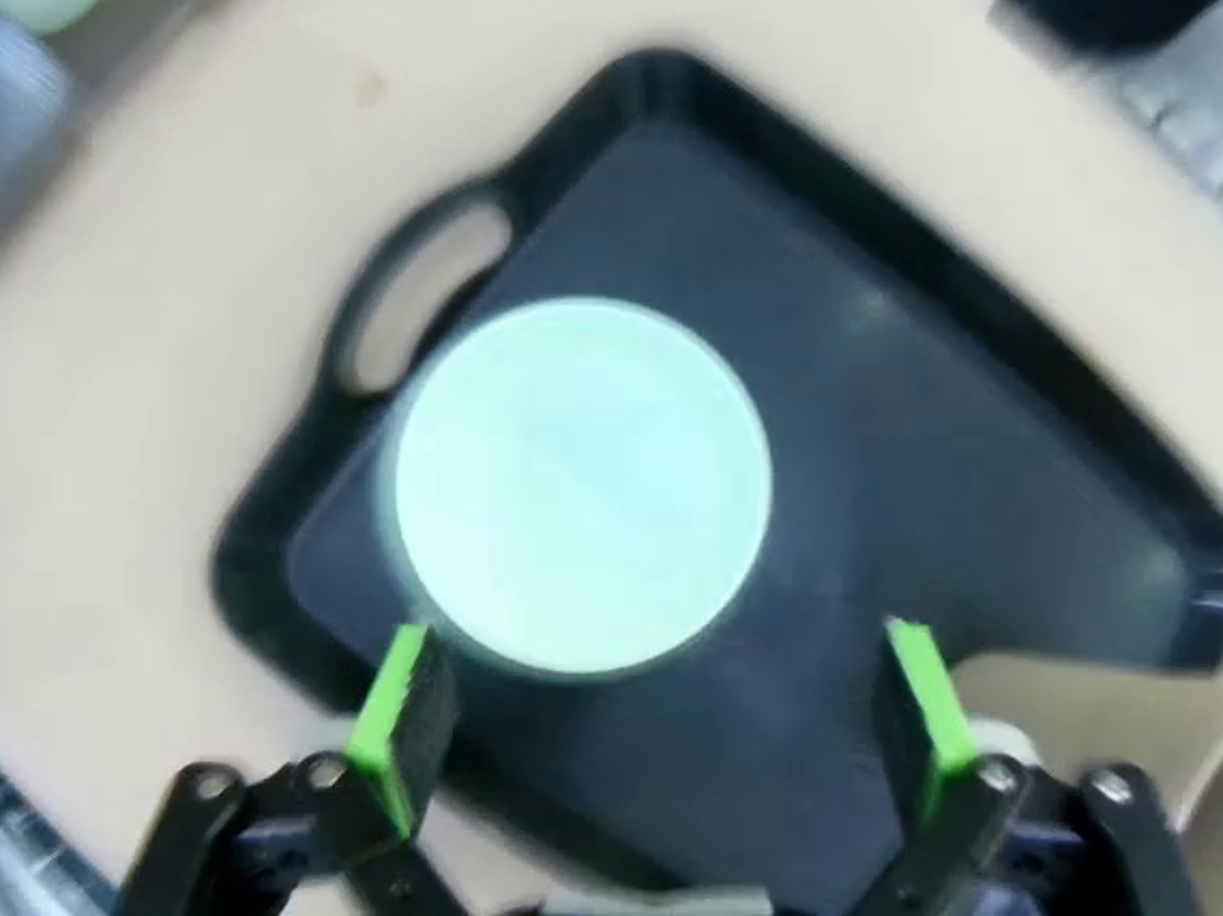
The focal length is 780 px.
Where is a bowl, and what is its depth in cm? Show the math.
Location: (582, 485)
Endpoints: (425, 589), (740, 379)
Size in pixels = sqrt((740 - 425)^2 + (589 - 379)^2) = 379 px
True size: about 11.6 cm
Depth = focal length * true size / size in pixels = 780 * 11.6 / 379 = 23.9 cm
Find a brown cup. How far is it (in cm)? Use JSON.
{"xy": [1161, 719], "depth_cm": 16.1}
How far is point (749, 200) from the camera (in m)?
0.307
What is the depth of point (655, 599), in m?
0.235
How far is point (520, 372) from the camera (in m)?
0.235
